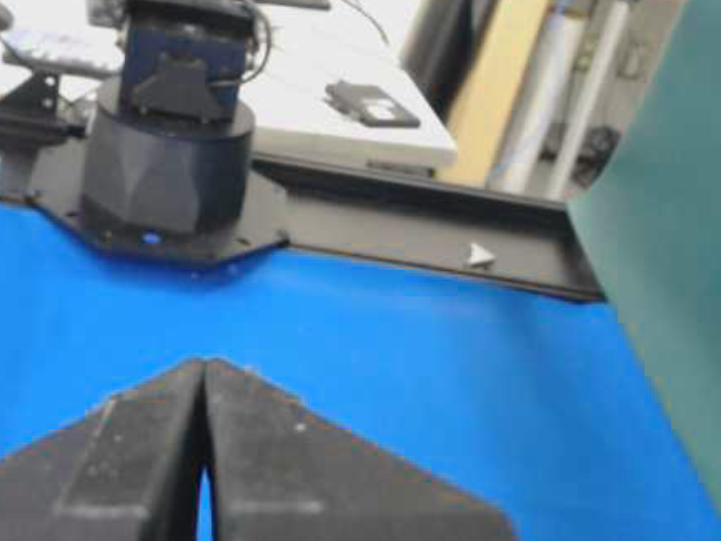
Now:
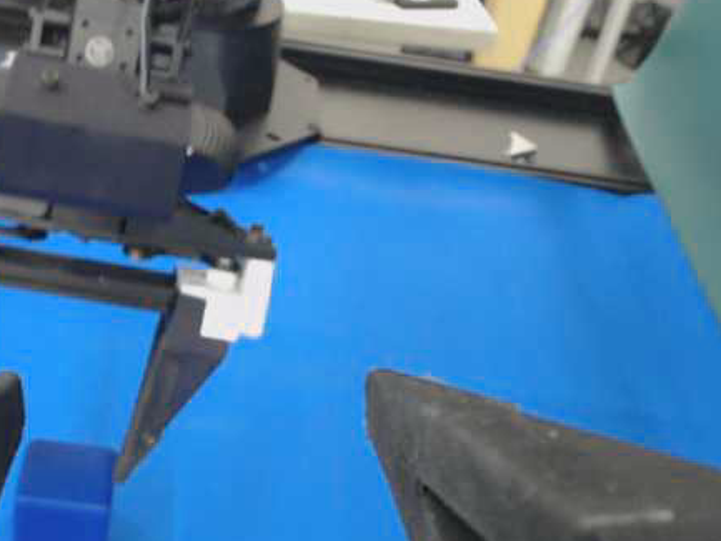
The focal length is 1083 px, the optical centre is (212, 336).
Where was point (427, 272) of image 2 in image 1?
[390, 373]
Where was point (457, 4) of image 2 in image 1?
[418, 123]
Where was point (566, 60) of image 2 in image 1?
[526, 180]
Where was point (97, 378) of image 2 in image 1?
hidden
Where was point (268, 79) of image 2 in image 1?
[240, 186]
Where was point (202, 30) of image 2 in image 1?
[177, 140]
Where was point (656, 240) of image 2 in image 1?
[610, 347]
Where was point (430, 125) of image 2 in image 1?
[394, 235]
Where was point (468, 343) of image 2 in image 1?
[431, 442]
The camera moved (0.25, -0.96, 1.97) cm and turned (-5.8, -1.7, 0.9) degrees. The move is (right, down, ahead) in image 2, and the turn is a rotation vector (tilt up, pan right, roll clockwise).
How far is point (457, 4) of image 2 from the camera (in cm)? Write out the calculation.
Match in image 1: (418, 123)
Lens distortion: small
Corrected for the turn = (418, 123) rotated by (5.8, 1.7, -0.9) degrees = (453, 1)
Shift in x = 453 - 457 = -4 px, too small to triangulate
Depth by eye ≈ 115.0 cm
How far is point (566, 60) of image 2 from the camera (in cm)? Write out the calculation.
Match in image 1: (526, 180)
Lens distortion: small
Corrected for the turn = (526, 180) rotated by (5.8, 1.7, -0.9) degrees = (565, 59)
Shift in x = 565 - 566 = -1 px, too small to triangulate
Depth by eye ≈ 235.1 cm
